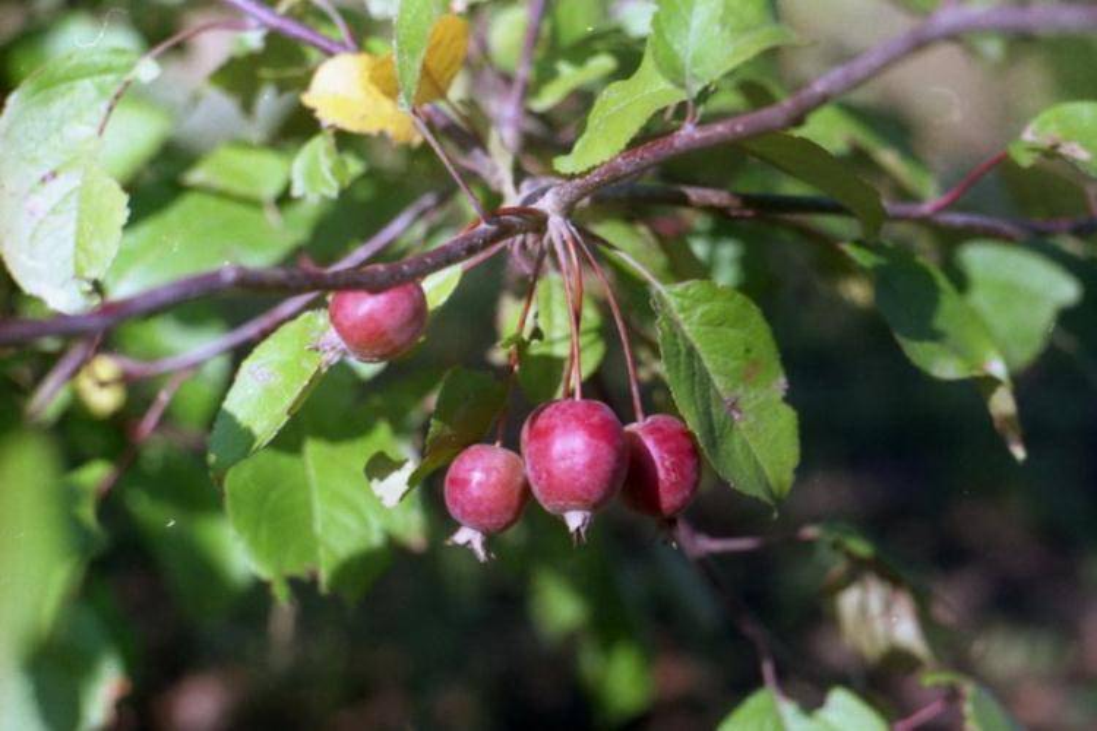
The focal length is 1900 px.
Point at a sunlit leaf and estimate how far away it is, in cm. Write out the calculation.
Location: (729, 386)
Edge pixels: (685, 284), (778, 500)
Size in the image = √((778 - 685)² + (500 - 284)²) = 235 px
Physical size ≈ 5.4 cm
Depth = focal length × physical size / size in the image = 1900 × 5.4 / 235 = 43.7 cm
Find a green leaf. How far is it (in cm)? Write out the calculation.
Location: (319, 499)
Edge pixels: (322, 589), (337, 370)
Size in the image = √((337 - 322)² + (589 - 370)²) = 220 px
Physical size ≈ 6.1 cm
Depth = focal length × physical size / size in the image = 1900 × 6.1 / 220 = 52.7 cm
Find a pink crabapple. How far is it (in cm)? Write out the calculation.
Location: (574, 458)
Edge pixels: (571, 399), (578, 537)
Size in the image = √((578 - 571)² + (537 - 399)²) = 138 px
Physical size ≈ 2.9 cm
Depth = focal length × physical size / size in the image = 1900 × 2.9 / 138 = 39.9 cm
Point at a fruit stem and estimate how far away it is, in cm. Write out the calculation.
Location: (518, 342)
Edge pixels: (496, 445), (543, 240)
Size in the image = √((543 - 496)² + (445 - 240)²) = 210 px
Physical size ≈ 4.8 cm
Depth = focal length × physical size / size in the image = 1900 × 4.8 / 210 = 43.4 cm
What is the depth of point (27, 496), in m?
0.233
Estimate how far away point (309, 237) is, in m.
0.594
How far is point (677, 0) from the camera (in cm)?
43.7
